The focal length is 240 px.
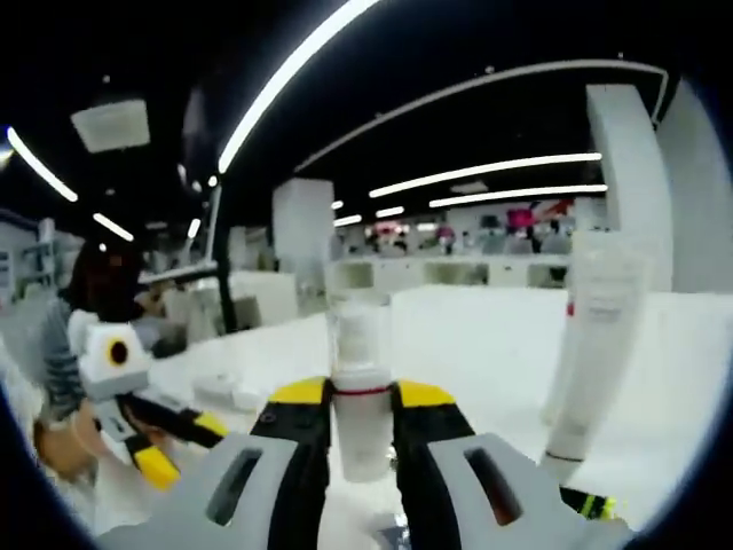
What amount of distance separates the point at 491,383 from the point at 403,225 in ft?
15.927

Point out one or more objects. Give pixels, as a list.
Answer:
- clear cap (361, 332)

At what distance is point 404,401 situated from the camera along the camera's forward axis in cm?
8.9

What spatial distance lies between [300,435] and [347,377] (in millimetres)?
37

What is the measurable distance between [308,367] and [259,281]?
1.748 m

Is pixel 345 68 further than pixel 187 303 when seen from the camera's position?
Yes

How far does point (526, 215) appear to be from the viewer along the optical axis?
3.916m

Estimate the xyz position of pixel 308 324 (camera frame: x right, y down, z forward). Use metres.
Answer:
(-0.151, 0.139, 0.639)

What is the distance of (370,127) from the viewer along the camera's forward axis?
2.908 meters

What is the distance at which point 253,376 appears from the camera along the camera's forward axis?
35.0 cm

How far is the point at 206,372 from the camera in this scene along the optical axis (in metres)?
0.347

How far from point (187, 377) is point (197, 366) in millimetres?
51

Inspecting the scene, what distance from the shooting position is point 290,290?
83.13 inches

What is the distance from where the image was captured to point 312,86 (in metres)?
2.144

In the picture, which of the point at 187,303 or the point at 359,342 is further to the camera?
the point at 187,303

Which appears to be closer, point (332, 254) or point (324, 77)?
point (324, 77)

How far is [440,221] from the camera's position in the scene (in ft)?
15.700

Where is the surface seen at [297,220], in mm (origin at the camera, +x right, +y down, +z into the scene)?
(-1292, -1021, 4483)
